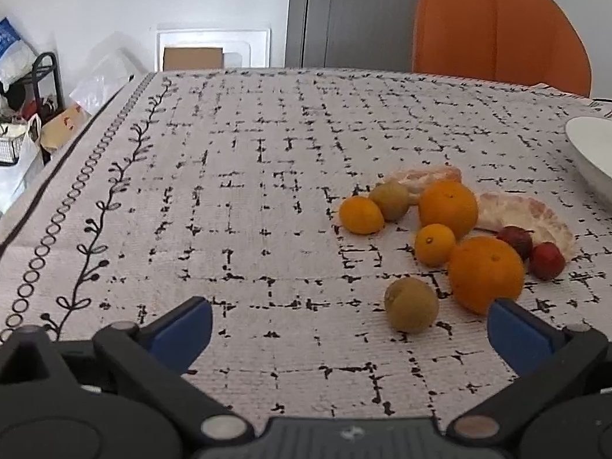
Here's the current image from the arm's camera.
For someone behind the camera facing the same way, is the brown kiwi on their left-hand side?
No.
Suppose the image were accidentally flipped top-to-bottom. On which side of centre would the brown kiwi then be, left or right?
Right.
